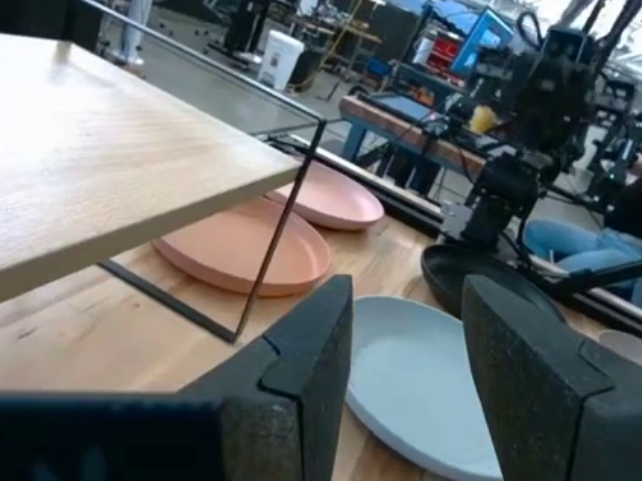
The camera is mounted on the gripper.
best vertical move in the frame to get away from the shelf board @ (34, 147): down
In image terms, the vertical direction the shelf board @ (34, 147) must move to reach the salmon plate @ (246, 257) is down.
In terms of distance from the viewer, the shelf board @ (34, 147) is, compared with the salmon plate @ (246, 257), closer.
With respect to the salmon plate @ (246, 257), the fingertips show up on the right side of the frame.
